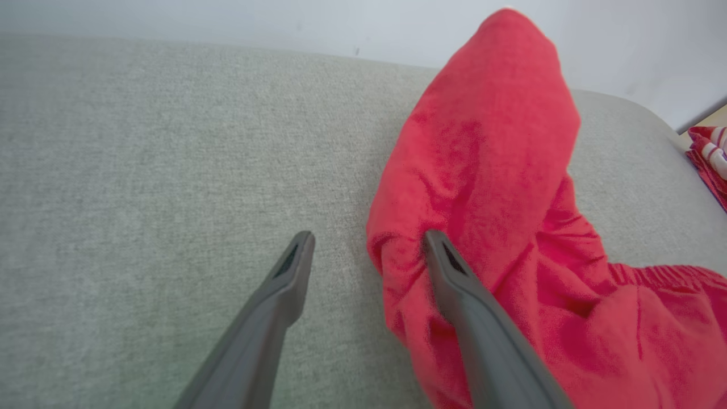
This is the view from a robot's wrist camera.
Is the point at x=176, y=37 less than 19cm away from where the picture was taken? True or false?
false

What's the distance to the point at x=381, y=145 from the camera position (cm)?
16.9cm

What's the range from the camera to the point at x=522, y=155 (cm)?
10.2cm

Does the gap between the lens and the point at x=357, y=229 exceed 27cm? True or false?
false

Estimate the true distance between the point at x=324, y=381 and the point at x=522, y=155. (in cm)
10.6cm

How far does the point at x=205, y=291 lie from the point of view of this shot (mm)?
99mm

